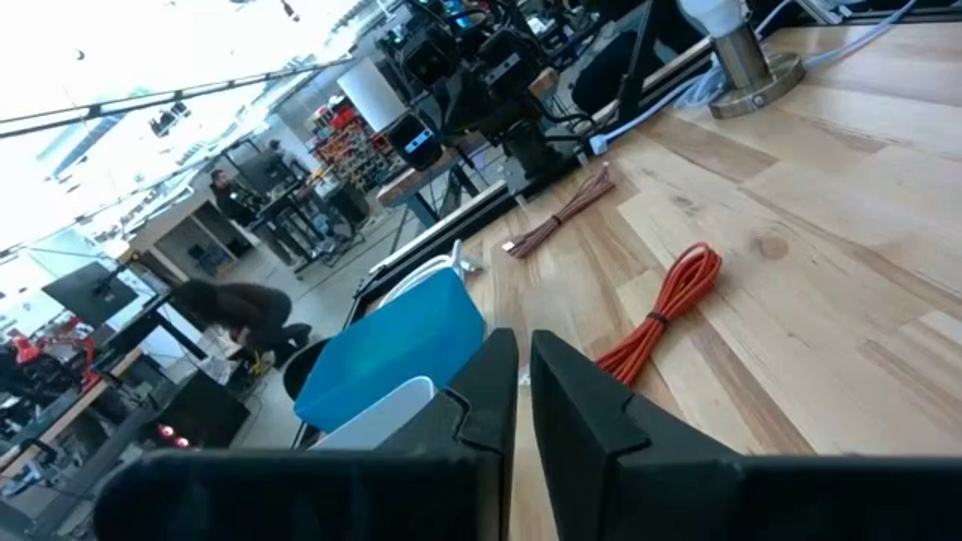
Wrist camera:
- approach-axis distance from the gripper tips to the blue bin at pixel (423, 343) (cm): 28.0
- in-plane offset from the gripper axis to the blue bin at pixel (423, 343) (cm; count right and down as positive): [-6.4, 14.4]
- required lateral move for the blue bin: left
